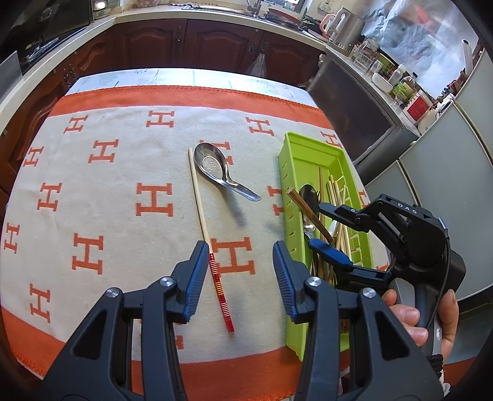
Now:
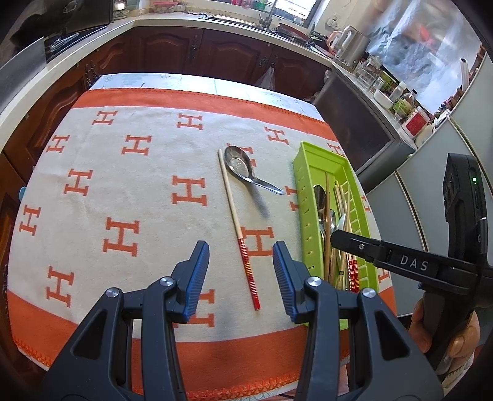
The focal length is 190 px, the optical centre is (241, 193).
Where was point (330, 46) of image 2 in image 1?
[324, 30]
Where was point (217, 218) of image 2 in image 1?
[184, 230]
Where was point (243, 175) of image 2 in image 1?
[216, 176]
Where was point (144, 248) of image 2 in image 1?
[108, 265]
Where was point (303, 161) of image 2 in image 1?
[288, 155]
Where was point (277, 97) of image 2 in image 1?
[264, 83]
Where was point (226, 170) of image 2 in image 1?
[196, 171]
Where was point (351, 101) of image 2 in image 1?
[348, 86]
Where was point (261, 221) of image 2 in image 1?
[236, 230]
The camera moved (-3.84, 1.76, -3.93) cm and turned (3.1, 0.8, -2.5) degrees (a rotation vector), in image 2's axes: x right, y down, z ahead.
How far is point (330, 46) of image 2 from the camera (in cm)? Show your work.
In image 1: (324, 30)
Lens distortion: too large to triangulate
Depth ≈ 90.7 cm
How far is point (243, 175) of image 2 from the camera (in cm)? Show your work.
In image 1: (216, 176)
Lens distortion: small
With the camera's turn undone = (216, 176) rotated by (-3.1, -0.8, 2.5) degrees = (214, 185)
Shift in x = 214 - 243 = -29 px
Pixels from centre = 214 - 241 = -27 px
Depth = (focal length · move right - pixels from centre · move ahead) / shift = (190 · (-3.84) - (-27) · (-3.93)) / (-29) = (-729.6 - 106.11) / (-29) = -835.71 / (-29) = 28.8 cm
